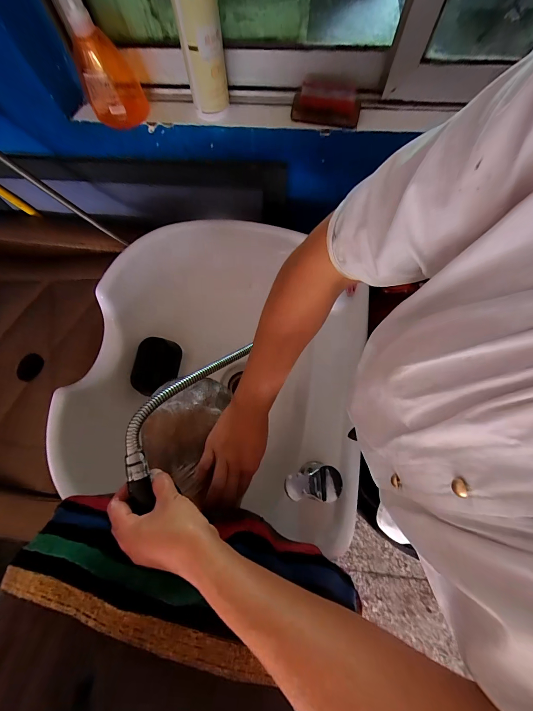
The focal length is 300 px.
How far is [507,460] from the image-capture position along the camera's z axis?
0.18m

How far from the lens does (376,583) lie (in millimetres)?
1087

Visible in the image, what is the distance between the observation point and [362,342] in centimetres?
56.6

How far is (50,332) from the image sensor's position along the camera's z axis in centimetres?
64.5

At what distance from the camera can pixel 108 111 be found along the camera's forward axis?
488mm

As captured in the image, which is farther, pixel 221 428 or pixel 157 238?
pixel 157 238

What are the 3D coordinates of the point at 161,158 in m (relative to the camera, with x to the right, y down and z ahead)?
(-0.208, -0.389, 0.570)

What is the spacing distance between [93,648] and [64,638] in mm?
29

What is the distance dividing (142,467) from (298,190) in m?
0.59

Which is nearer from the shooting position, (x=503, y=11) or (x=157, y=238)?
(x=157, y=238)

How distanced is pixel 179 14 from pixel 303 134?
236 mm

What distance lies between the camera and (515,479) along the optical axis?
0.17m

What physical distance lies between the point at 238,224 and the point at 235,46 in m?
0.28

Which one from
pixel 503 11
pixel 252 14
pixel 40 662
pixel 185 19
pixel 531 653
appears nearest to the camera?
pixel 531 653

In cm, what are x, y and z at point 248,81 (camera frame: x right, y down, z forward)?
(-3.3, -49.3, 52.0)

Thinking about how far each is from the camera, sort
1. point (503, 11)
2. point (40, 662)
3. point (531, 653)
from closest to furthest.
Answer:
point (531, 653) → point (40, 662) → point (503, 11)

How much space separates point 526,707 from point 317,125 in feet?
2.19

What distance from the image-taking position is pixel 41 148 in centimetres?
56.5

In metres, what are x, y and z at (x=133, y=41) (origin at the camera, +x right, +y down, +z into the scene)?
(-0.235, -0.555, 0.501)

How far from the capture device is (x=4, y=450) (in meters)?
0.60

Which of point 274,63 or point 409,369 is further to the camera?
point 274,63

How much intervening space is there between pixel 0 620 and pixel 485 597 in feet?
1.43

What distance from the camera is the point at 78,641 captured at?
0.27m
